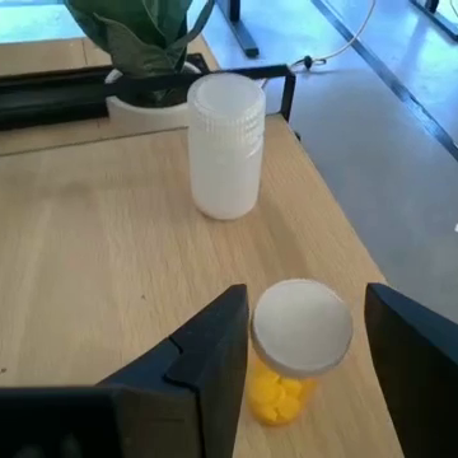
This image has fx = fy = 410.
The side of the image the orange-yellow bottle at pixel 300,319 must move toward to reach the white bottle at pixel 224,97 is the left.
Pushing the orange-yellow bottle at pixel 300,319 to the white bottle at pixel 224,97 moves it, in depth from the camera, farther
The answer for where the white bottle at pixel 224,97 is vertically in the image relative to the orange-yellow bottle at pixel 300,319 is up.
